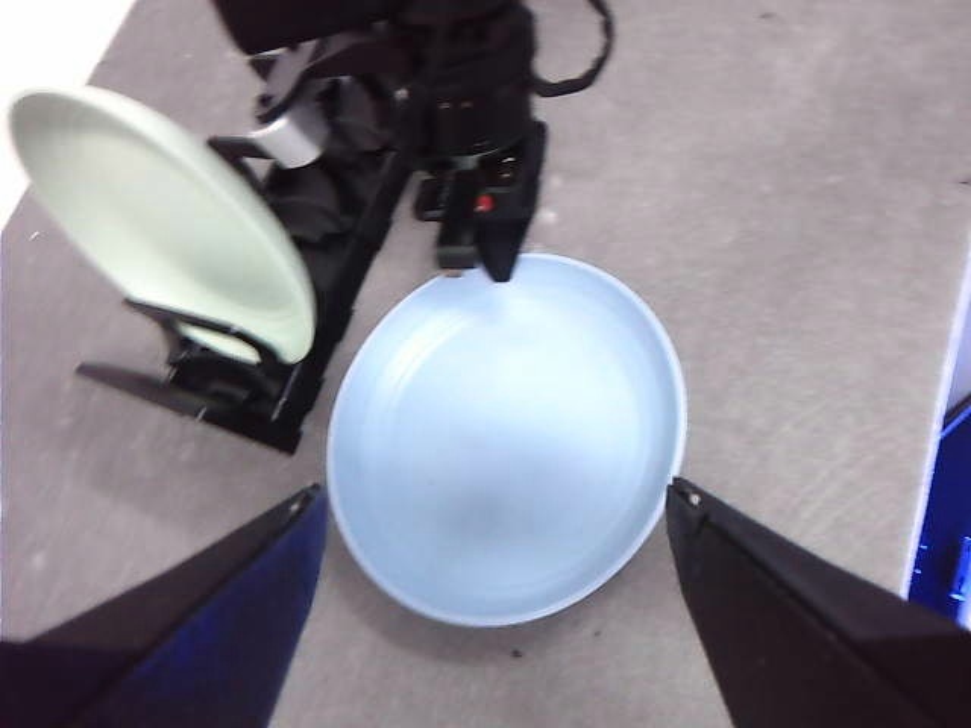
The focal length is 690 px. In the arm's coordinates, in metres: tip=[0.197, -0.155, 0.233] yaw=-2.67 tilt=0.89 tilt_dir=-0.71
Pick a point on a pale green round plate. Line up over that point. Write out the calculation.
Pale green round plate: at (169, 220)
Where the gripper would land: (704, 614)
Offset right in the image ~ -0.269 m
Offset up in the image ~ 0.228 m
Image right, in the arm's axes = (cos(yaw), sin(yaw)) = (cos(-2.67), sin(-2.67)) = (-0.891, -0.454)
Image up, in the arm's axes = (-sin(yaw), cos(yaw)) = (0.454, -0.891)
Move = offset right * image right + offset up * image up = -0.269 * (-0.891, -0.454) + 0.228 * (0.454, -0.891) = (0.343, -0.081) m
Target = tip + move = (0.197, -0.155) + (0.343, -0.081) = (0.540, -0.236) m
Distance to move = sqrt(0.343**2 + (-0.081)**2) = 0.352 m
Lined up already (within 0.02 m)? 0.352 >= 0.02, so no
